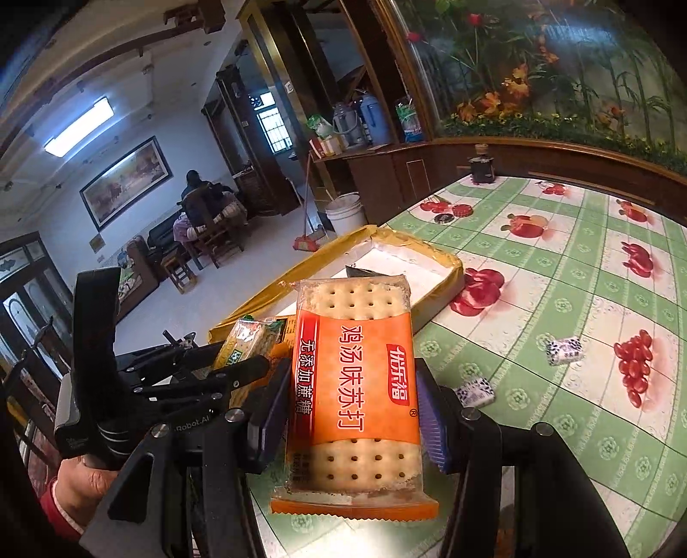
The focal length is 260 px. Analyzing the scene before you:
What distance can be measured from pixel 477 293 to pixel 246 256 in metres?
2.98

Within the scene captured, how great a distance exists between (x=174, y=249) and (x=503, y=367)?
402.5 centimetres

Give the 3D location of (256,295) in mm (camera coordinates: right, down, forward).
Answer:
(-131, 0, 354)

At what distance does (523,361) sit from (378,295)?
0.17 m

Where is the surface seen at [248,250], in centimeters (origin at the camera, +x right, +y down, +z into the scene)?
(-125.0, -54.8, 304.3)

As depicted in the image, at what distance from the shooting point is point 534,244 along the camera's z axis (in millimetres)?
310

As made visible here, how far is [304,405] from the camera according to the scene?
0.10 metres

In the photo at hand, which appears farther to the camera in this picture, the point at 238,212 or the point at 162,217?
the point at 162,217

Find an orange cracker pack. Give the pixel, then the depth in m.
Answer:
[354,395], 0.101 m

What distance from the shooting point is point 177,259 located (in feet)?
9.37

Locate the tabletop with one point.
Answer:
[580, 301]

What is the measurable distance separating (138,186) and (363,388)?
551.1 centimetres

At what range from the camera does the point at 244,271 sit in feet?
8.53

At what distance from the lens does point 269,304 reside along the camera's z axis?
1.203ft

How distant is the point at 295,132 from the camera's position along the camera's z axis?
198.3 centimetres

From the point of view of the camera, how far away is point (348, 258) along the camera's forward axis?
1.341 feet

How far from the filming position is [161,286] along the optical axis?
3.50 metres

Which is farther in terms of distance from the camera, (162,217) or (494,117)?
(162,217)

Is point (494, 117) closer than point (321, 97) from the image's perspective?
Yes
